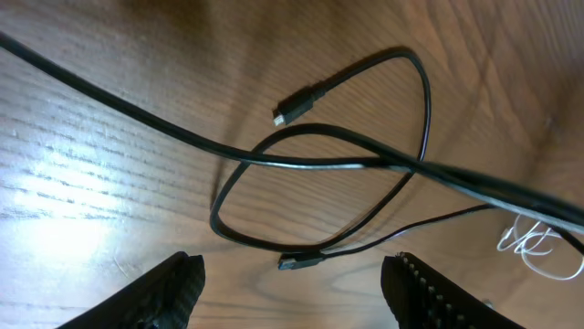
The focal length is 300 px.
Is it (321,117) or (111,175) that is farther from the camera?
(321,117)

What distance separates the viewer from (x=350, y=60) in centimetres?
18.4

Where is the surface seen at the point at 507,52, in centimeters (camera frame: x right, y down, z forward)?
(18.2, -9.6, 25.0)

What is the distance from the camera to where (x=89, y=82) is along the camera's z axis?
12.9cm

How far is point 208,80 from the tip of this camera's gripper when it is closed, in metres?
0.104

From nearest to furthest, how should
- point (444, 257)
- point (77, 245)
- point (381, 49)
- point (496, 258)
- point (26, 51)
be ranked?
point (26, 51)
point (77, 245)
point (381, 49)
point (444, 257)
point (496, 258)

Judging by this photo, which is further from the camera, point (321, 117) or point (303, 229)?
point (303, 229)

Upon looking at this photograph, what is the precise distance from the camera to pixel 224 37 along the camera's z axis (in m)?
0.145

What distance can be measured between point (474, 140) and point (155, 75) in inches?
11.51

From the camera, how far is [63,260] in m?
0.165

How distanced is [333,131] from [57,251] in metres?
0.178

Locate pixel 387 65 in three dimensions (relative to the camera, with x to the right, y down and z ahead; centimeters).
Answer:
(6.3, -6.7, 19.8)

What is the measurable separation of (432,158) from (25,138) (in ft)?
0.953

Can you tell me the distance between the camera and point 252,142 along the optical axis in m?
0.182

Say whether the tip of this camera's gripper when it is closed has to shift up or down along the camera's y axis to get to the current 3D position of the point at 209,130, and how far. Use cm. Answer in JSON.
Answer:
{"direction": "up", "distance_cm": 5.3}

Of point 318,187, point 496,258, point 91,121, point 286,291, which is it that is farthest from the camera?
point 496,258

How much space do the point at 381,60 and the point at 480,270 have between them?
49.9 centimetres

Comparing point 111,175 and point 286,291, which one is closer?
point 111,175

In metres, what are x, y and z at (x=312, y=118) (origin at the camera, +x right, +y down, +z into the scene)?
(0.012, -0.030, 0.193)

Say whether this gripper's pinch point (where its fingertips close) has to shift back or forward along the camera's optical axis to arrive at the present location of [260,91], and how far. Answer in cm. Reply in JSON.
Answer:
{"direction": "forward", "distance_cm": 7.2}

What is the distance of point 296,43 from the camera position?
0.533 ft

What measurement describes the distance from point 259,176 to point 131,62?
0.098m

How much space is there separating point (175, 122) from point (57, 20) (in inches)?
2.40

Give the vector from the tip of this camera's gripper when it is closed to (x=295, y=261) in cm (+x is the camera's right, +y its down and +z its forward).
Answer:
(0.2, 4.9, 15.9)

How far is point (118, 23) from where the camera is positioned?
0.123 metres

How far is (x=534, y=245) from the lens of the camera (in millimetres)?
596

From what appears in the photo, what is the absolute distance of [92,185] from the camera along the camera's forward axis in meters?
0.152
